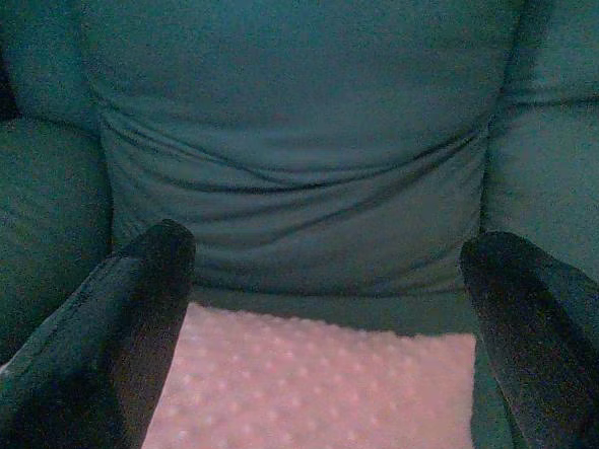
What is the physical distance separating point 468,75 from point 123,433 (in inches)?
16.83

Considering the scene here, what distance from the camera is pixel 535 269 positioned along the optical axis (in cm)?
7.8

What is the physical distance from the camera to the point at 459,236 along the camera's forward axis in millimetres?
469

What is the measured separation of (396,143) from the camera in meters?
0.420

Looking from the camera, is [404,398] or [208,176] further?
[208,176]

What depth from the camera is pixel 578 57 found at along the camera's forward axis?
1.332 feet

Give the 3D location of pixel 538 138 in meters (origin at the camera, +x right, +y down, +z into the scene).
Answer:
(0.255, -0.092, 0.441)

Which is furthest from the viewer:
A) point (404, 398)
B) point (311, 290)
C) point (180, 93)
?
point (311, 290)

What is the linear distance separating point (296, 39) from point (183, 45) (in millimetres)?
110

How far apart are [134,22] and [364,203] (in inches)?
11.57

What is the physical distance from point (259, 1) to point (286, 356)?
0.302 meters

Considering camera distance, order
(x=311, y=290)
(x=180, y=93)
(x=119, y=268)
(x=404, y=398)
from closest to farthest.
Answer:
(x=119, y=268) < (x=404, y=398) < (x=180, y=93) < (x=311, y=290)

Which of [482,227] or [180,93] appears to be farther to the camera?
[482,227]

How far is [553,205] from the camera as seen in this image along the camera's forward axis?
44.0 cm

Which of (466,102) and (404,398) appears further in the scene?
(466,102)

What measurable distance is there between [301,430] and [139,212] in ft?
1.062

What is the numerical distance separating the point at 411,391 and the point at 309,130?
0.829 ft

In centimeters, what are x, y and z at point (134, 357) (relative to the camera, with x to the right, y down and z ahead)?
(-2.6, 2.1, 6.5)

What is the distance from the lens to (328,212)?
1.470ft

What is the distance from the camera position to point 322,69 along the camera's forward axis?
381 mm

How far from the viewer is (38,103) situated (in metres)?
0.534

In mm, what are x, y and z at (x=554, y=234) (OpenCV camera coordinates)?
(273, 11, 445)

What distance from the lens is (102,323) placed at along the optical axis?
60 millimetres
